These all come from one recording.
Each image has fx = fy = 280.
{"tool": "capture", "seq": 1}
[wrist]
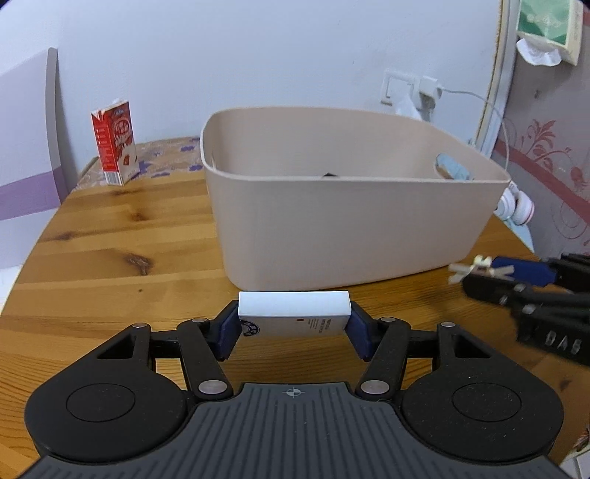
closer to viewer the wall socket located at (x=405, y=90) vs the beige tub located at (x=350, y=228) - The beige tub.
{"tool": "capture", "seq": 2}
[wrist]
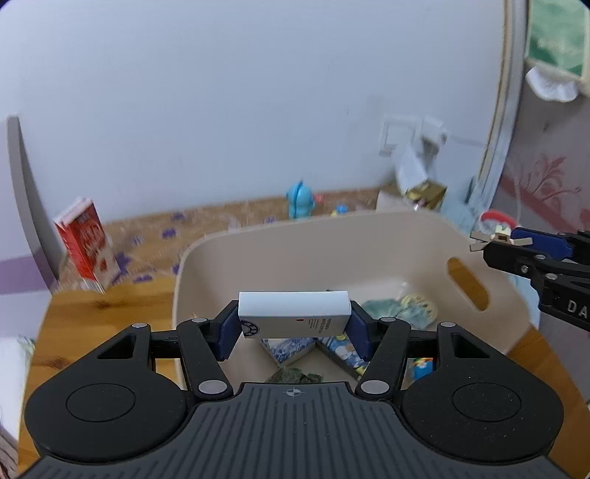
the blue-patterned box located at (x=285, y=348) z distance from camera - 26 cm.
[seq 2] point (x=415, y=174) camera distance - 50 cm.
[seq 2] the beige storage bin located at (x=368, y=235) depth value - 31 cm.
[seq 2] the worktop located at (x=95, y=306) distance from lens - 31 cm.
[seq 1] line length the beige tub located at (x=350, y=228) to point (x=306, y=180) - 5 cm.
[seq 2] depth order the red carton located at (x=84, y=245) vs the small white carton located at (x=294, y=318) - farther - The red carton.
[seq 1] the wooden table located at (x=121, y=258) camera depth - 26 cm.
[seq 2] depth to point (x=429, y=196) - 46 cm.
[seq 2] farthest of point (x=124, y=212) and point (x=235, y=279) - Point (x=124, y=212).
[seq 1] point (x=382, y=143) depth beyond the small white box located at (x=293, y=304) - 22 cm.
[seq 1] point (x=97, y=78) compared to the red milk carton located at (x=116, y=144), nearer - The red milk carton located at (x=116, y=144).
